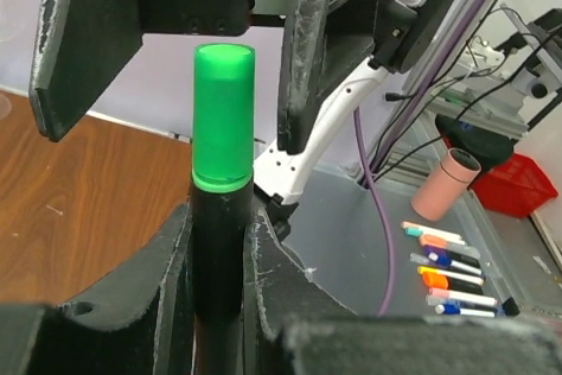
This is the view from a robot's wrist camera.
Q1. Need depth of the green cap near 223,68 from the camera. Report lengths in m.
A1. 0.099 m.

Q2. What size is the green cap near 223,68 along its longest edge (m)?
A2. 0.034 m.

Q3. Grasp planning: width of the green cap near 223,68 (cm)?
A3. 1.4 cm.

